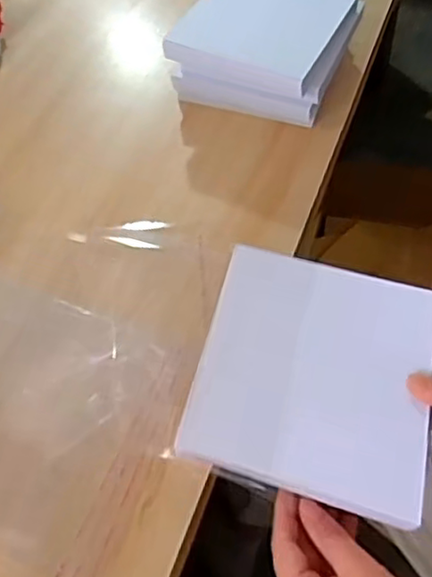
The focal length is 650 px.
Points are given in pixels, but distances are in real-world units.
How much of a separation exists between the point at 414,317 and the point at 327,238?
677 mm

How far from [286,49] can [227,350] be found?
311mm

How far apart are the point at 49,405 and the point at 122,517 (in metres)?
0.112

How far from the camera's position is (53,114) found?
0.674m

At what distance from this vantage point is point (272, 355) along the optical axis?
464 millimetres

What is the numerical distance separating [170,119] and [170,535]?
1.274 feet

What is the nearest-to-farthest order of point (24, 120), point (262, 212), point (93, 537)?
point (93, 537)
point (262, 212)
point (24, 120)

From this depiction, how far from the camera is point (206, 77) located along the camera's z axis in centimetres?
62.7

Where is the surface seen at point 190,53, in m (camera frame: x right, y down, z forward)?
(-0.025, -0.231, 0.607)

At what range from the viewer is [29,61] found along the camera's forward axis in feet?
2.394

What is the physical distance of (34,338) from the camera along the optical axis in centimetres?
55.5

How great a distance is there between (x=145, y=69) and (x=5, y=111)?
0.530ft

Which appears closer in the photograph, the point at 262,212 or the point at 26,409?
the point at 26,409

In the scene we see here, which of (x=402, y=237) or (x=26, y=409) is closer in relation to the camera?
(x=26, y=409)

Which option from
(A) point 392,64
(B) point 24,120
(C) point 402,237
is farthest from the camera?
(A) point 392,64

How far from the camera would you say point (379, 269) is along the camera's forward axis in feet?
3.769

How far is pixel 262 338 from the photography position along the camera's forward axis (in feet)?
1.530

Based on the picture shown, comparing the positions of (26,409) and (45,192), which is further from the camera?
(45,192)

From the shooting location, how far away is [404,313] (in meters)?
0.470

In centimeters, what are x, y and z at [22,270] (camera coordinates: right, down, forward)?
(-17.0, -1.8, 57.0)

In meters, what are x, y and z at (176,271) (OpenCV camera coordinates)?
(-0.034, -0.018, 0.559)

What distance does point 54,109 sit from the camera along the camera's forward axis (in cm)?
67.8

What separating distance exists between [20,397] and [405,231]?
0.791 metres
